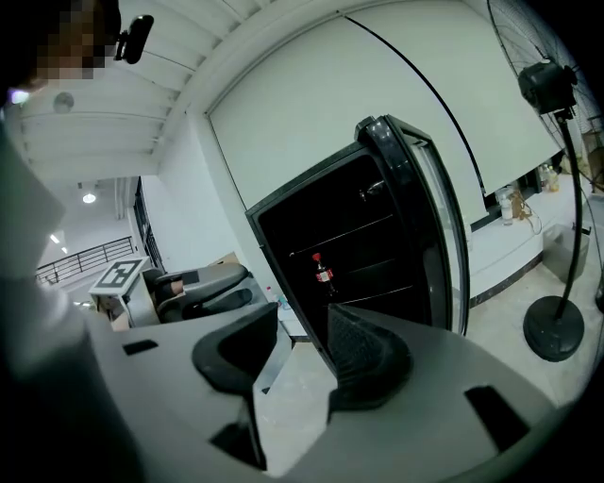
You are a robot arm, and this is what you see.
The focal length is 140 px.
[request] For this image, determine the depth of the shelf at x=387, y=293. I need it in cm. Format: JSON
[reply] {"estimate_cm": 35.2}
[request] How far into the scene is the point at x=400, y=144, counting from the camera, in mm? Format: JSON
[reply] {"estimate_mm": 171}
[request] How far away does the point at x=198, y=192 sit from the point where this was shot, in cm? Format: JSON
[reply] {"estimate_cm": 115.4}
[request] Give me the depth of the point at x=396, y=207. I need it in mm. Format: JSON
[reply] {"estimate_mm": 242}
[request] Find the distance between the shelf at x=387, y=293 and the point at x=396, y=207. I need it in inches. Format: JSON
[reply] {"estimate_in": 9.9}
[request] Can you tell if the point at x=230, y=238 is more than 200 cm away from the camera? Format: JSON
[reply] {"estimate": false}
